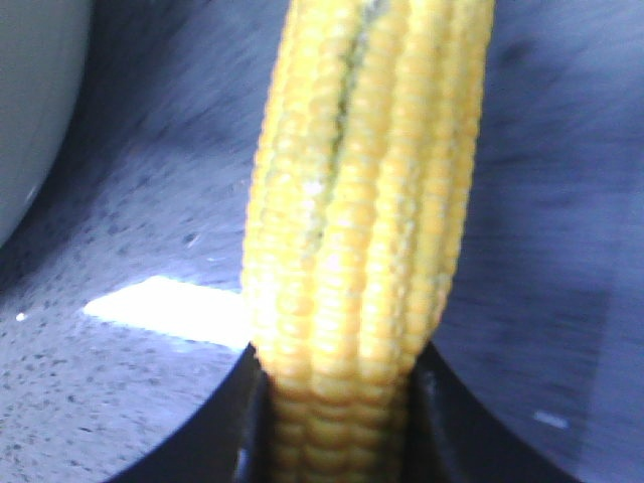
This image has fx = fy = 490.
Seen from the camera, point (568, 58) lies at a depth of 157 mm.
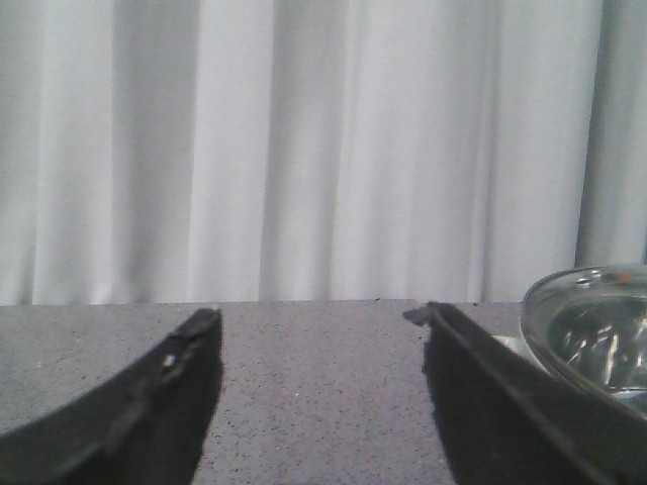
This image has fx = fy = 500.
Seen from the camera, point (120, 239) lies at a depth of 613 mm.
